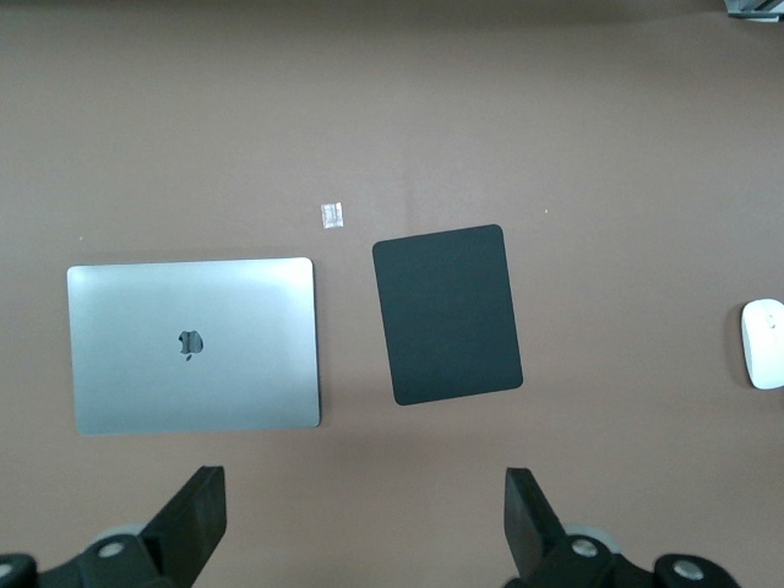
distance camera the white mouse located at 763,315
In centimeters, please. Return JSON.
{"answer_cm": 58.1}
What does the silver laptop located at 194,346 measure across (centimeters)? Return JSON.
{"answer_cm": 20.8}
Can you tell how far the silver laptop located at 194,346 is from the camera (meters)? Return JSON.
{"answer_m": 0.582}
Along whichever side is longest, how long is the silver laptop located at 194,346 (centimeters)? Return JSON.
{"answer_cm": 30.3}
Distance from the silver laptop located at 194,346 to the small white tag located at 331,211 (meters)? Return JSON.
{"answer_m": 0.237}
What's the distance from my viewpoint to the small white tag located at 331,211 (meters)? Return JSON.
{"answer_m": 0.587}
